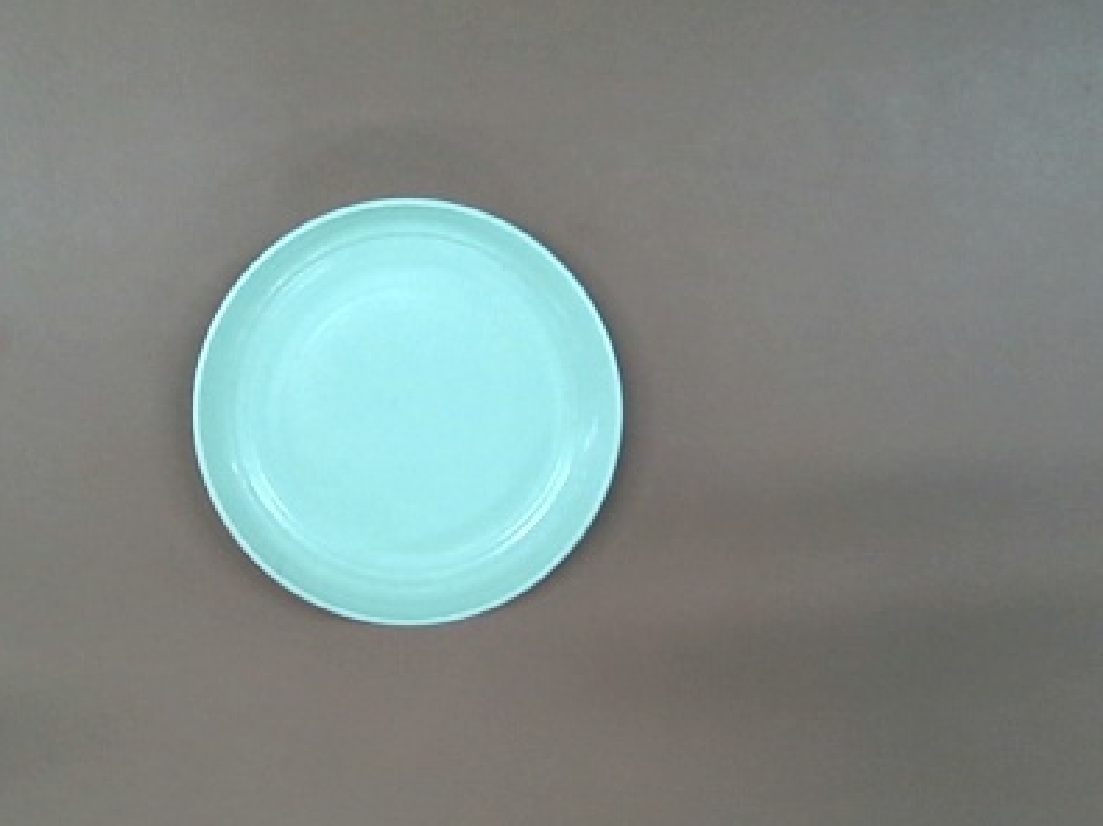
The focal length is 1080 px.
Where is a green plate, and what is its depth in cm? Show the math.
Pixel: (406, 408)
Opposite edges: (256, 260), (560, 564)
Size in the image = √((560 - 256)² + (564 - 260)²) = 430 px
Real size ≈ 20.0 cm
Distance from the camera = focal length × real size / size in the image = 1080 × 20.0 / 430 = 50.2 cm
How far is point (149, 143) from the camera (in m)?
0.505
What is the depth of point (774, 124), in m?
0.505
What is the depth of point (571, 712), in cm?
55.0
